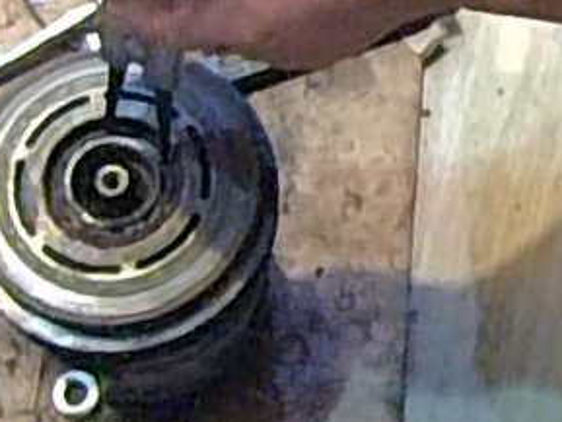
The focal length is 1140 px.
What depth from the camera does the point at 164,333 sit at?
0.40 metres

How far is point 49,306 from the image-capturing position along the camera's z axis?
400mm

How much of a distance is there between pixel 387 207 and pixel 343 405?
0.339 ft

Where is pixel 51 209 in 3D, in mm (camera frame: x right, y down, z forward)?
(-82, -1, 407)

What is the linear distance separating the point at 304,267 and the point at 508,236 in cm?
10.6

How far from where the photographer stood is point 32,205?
40.7 cm

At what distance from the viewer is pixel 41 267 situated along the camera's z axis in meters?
0.40

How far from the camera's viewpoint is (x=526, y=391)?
555mm

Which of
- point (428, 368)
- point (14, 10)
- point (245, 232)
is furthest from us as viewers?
point (14, 10)

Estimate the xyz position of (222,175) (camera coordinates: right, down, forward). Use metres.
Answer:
(-0.021, -0.013, 0.410)

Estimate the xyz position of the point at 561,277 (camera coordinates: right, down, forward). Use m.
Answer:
(0.141, 0.033, 0.577)

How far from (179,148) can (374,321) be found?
7.50 inches

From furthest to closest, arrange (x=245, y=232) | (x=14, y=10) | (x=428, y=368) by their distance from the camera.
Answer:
1. (x=14, y=10)
2. (x=428, y=368)
3. (x=245, y=232)

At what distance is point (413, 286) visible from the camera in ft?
1.88

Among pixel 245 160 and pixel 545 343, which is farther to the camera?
pixel 545 343

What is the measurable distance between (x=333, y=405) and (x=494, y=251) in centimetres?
11.4

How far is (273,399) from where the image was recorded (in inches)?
21.70

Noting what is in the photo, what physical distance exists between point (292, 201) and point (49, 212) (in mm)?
198

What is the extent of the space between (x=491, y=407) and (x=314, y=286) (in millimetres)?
103

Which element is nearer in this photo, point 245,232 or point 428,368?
point 245,232

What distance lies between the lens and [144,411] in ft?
1.80

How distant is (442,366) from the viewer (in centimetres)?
55.9
